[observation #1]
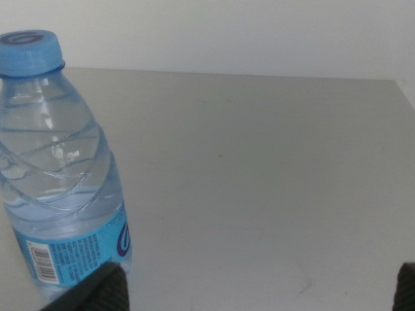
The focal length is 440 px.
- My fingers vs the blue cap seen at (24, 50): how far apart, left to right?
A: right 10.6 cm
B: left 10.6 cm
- B
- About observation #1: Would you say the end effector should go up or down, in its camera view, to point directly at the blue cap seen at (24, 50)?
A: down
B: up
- B
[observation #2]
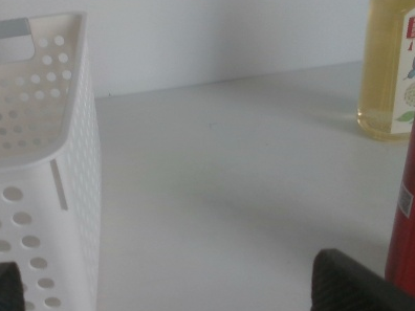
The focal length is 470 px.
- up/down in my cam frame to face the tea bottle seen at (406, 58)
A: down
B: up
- B
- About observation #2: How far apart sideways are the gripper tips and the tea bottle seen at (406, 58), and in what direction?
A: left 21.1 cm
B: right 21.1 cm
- B
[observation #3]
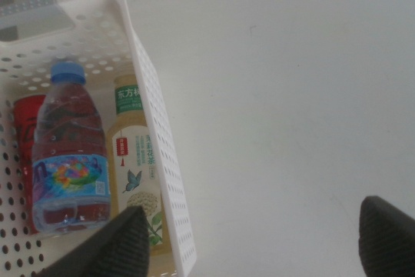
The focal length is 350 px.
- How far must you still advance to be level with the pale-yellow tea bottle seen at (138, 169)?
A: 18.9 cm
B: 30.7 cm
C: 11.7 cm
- A
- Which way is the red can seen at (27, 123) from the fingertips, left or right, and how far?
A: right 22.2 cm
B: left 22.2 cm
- B
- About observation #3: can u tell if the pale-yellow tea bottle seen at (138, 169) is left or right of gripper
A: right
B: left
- B
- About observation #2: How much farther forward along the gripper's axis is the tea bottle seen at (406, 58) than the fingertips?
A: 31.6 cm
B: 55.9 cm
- A
